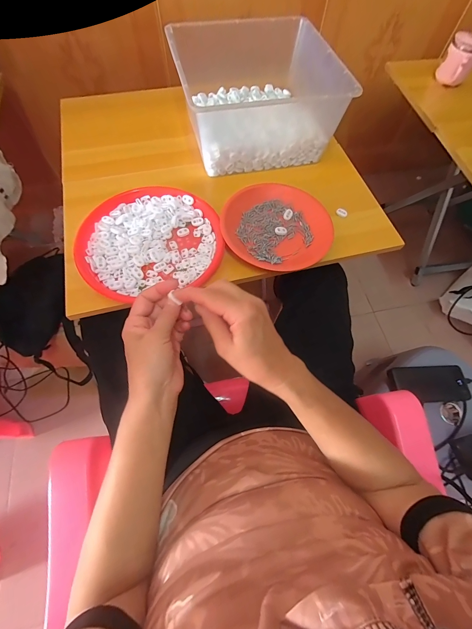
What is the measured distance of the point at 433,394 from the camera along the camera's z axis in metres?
0.57

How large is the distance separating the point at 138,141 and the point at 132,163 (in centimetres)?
6.6

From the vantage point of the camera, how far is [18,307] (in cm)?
63.8

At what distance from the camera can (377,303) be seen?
1.01 meters

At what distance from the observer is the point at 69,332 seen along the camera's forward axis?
2.321ft

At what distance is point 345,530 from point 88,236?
0.53 meters

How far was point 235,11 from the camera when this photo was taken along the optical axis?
0.71 m

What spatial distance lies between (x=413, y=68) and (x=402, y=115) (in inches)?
9.56

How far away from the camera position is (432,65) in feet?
2.31

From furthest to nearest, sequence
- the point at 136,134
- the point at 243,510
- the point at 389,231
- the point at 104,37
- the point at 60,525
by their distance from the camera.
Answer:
1. the point at 104,37
2. the point at 136,134
3. the point at 389,231
4. the point at 60,525
5. the point at 243,510

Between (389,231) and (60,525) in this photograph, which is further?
(389,231)

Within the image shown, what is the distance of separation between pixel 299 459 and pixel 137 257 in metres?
0.38

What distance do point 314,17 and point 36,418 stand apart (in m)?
1.33

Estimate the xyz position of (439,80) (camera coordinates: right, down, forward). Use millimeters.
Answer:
(514, -591, 711)

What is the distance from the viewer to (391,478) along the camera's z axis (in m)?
0.30

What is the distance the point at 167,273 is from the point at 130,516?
1.070 ft

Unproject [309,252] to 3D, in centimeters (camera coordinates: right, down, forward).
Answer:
(12.9, -10.8, 49.5)

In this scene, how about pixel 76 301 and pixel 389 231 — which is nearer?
pixel 76 301

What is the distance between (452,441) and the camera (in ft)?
1.81

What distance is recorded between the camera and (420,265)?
1.01m

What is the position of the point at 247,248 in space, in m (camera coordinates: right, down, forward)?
(0.019, -0.115, 0.493)

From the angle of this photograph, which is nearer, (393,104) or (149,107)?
(149,107)

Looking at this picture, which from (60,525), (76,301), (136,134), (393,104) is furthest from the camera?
(393,104)
